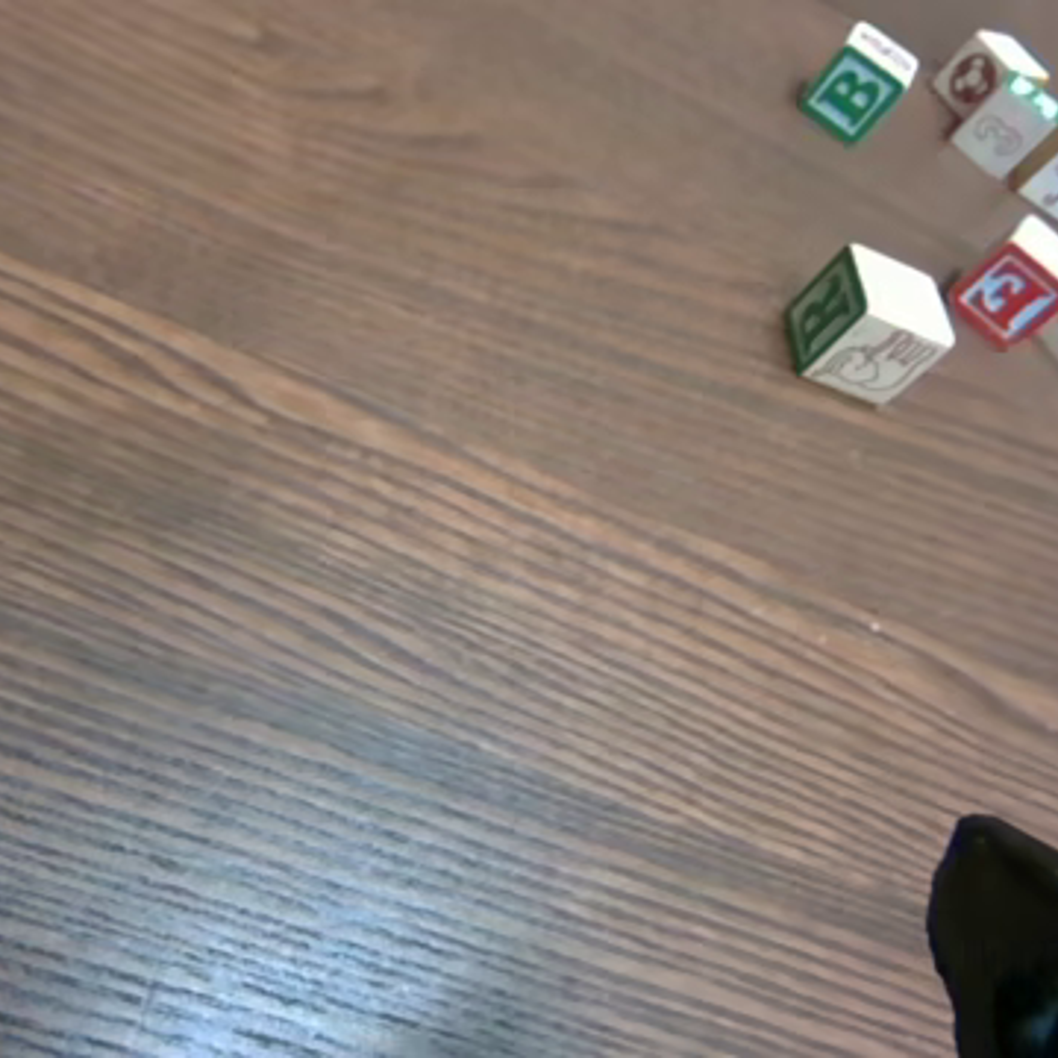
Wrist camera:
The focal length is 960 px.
What gripper opening do I need for the numbered cube at <868, 321>?
=> Around 0.040 m across.
What's the distance to the numbered cube at <868, 321> from the camera position?
=> The numbered cube at <868, 321> sits about 0.260 m away.
